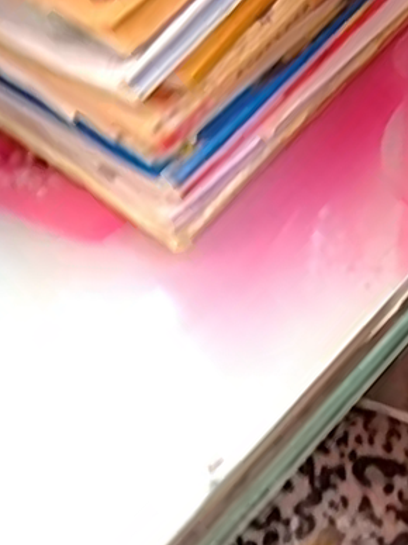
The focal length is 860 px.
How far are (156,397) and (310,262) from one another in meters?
0.14

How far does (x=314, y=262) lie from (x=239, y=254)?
0.05 metres

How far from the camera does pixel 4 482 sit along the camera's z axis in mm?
556

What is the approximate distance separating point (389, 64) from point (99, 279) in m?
0.27

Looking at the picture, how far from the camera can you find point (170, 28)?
475mm

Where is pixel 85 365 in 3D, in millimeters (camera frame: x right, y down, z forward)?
(-77, 61, 577)

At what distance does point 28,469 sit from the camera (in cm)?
55.8

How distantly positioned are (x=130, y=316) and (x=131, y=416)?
0.07 m

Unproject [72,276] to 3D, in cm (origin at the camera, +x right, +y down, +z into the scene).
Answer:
(-9.0, 0.3, 60.5)

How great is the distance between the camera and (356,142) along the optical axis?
0.61m

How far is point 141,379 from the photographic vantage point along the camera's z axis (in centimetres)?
56.2

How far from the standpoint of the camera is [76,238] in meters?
0.61

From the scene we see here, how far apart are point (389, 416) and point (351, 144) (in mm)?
339

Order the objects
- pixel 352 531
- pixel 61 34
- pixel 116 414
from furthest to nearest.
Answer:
pixel 352 531, pixel 116 414, pixel 61 34

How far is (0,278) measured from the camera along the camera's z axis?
621 millimetres

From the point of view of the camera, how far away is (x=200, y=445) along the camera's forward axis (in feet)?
1.74

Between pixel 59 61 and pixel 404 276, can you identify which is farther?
pixel 404 276

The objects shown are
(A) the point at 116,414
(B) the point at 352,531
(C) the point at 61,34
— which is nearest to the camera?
(C) the point at 61,34

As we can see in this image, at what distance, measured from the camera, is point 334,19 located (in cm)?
59.6

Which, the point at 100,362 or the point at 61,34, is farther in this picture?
the point at 100,362

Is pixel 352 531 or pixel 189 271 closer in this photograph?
pixel 189 271

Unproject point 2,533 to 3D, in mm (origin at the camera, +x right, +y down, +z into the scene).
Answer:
(-121, 157, 539)

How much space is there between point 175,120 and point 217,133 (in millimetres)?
64
